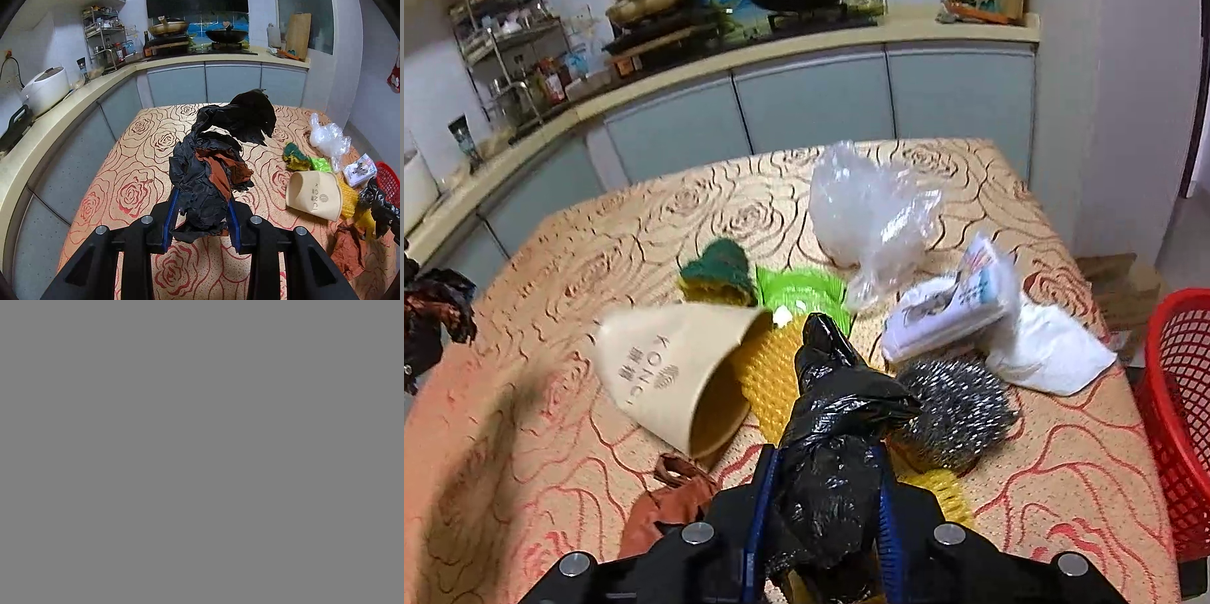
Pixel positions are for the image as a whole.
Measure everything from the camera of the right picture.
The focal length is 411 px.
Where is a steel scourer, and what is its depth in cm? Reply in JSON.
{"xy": [961, 413], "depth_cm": 15.3}
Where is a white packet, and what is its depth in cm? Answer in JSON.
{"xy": [954, 307], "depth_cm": 17.3}
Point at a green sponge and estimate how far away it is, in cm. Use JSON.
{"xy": [721, 273], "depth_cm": 25.3}
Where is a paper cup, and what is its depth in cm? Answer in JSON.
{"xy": [682, 368], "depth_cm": 19.7}
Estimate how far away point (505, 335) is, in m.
0.32
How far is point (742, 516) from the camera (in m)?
0.08
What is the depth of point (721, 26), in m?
1.05
